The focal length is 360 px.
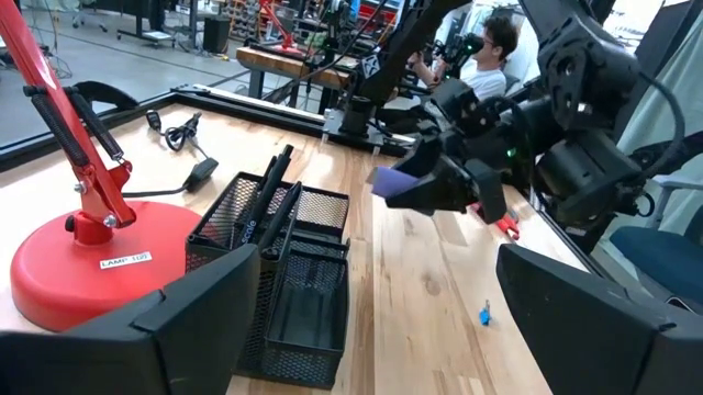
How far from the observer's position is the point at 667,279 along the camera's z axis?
129.5 centimetres

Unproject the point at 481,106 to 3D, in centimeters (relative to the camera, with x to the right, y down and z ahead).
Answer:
(12.4, -9.1, 34.5)

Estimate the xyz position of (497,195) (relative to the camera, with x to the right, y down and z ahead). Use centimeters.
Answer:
(13.5, -0.4, 33.5)

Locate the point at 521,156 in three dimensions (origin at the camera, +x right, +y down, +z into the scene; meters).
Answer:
(0.160, -0.042, 0.340)

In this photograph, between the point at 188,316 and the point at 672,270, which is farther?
the point at 672,270

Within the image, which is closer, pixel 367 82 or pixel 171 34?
pixel 367 82

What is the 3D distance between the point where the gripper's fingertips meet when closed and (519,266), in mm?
37

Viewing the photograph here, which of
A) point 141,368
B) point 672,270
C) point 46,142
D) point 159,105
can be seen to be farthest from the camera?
point 672,270

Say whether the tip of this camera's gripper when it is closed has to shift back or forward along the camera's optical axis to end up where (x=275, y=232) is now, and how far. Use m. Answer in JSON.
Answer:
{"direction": "forward", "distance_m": 0.119}

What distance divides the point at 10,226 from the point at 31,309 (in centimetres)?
12.3

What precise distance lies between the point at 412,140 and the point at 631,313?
0.73 metres

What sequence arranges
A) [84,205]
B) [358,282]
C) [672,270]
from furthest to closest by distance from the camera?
[672,270]
[358,282]
[84,205]

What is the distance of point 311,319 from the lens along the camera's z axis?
0.30 m

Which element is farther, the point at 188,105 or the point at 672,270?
the point at 672,270

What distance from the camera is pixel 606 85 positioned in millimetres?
288

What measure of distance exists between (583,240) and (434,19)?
0.58 meters

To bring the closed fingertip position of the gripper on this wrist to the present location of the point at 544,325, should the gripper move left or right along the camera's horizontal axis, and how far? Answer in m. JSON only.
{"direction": "right", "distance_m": 0.036}

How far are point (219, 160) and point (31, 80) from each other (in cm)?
29.5

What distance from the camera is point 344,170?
0.61 m

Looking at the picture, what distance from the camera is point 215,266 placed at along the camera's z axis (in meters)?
0.09

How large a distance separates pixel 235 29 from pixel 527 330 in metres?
5.07

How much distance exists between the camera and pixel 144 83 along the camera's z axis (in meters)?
2.86

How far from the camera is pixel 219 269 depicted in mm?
85

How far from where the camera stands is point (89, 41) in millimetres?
3750

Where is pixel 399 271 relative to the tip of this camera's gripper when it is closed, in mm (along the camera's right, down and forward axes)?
(39, 59, 281)

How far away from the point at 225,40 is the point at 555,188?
15.994 ft

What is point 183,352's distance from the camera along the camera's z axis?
0.07m
